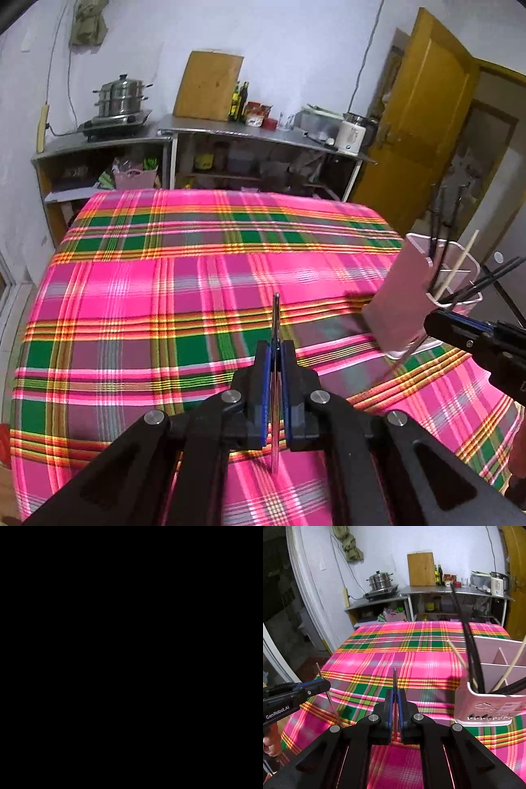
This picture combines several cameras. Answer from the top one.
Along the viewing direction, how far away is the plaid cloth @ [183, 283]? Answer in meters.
0.321
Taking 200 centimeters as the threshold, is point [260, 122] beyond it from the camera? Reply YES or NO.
NO.
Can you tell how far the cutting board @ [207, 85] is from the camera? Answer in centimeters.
114.9
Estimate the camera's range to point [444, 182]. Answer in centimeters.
279.6
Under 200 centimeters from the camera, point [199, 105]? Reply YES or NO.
YES.
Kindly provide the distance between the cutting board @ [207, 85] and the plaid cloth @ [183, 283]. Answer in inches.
53.7
